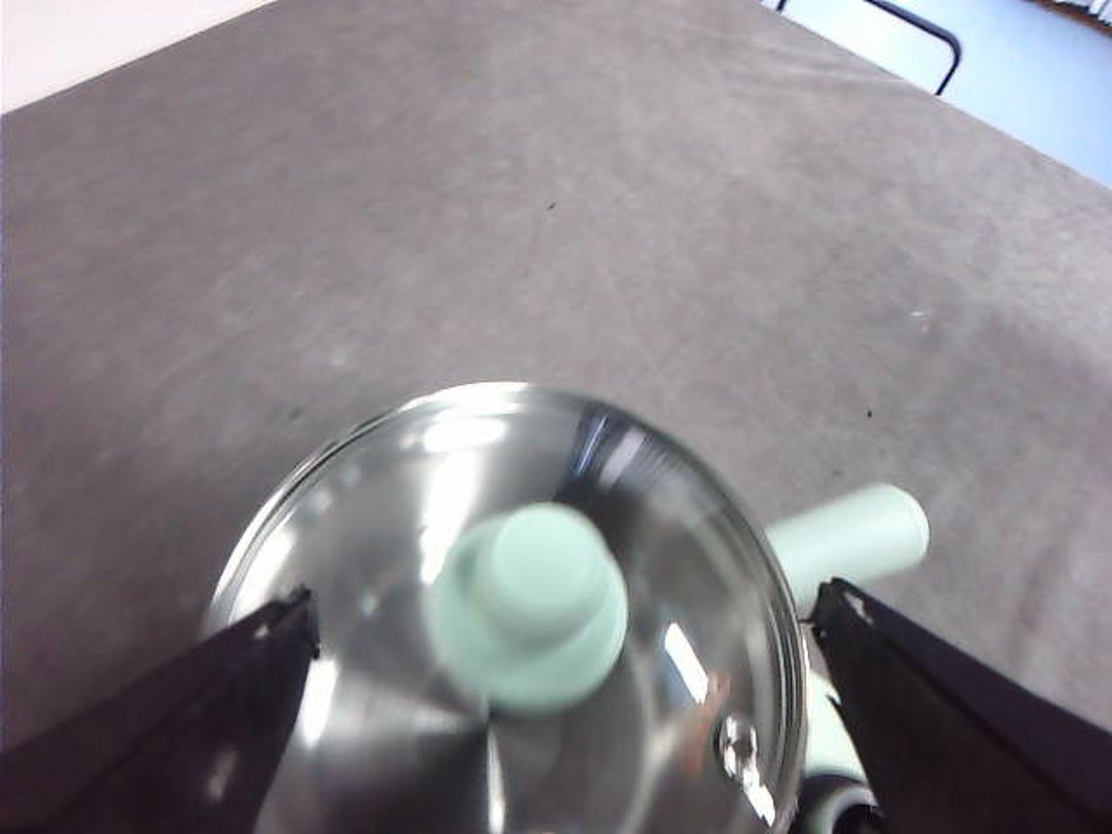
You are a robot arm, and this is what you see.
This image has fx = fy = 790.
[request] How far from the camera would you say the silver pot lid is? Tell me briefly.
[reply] Looking through the camera, the silver pot lid is about 0.220m away.
